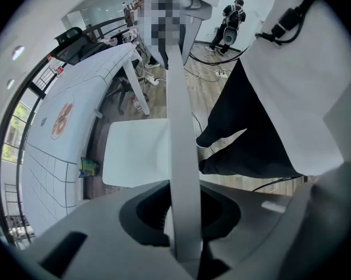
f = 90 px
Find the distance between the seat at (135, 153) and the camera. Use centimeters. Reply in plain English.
From where the picture was taken, the seat at (135, 153) is about 45.4 centimeters away.
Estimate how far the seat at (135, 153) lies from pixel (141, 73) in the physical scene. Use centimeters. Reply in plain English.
Taking depth into account, pixel (141, 73) and the seat at (135, 153) are 159.2 centimeters apart.
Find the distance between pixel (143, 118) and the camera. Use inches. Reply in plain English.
From where the picture was taken, pixel (143, 118) is about 40.8 inches away.
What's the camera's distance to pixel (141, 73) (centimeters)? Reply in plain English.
The range from the camera to pixel (141, 73) is 131.6 centimeters.
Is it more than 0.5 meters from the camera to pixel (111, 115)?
yes
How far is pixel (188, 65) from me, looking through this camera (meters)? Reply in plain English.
From where the picture was taken, pixel (188, 65) is about 1.401 meters away.
